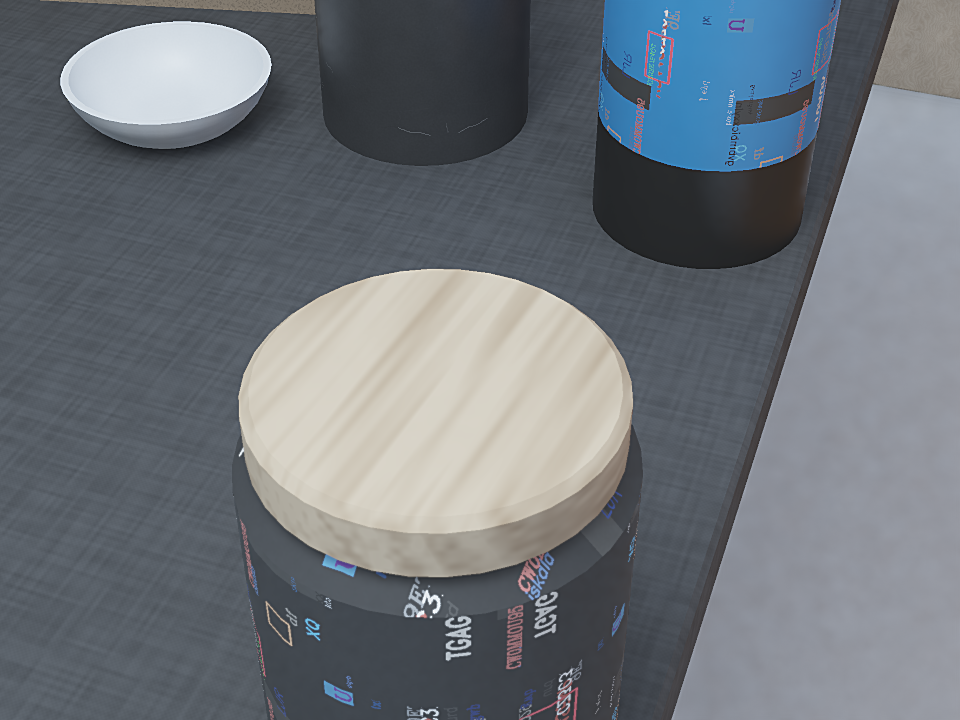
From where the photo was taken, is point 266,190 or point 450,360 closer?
point 450,360

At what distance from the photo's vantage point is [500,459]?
25.3cm

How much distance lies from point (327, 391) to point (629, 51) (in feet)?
0.772

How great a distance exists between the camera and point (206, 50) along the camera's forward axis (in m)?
0.587

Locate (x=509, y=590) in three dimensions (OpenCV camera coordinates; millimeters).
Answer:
(5, 41, 254)

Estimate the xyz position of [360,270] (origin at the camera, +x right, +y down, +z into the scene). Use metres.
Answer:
(-0.041, -0.031, 0.498)

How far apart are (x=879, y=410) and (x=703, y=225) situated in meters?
1.002

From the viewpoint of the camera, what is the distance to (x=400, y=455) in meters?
0.254

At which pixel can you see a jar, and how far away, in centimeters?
(438,504), 24.5 centimeters

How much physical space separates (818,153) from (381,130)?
168 millimetres

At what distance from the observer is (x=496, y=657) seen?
0.261m

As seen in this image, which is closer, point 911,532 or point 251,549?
point 251,549

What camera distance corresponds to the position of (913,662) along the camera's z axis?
3.923ft

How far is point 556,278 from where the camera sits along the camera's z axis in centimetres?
49.5

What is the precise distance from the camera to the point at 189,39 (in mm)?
587

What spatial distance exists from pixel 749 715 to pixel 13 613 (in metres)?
0.872

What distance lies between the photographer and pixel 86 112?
0.532 meters
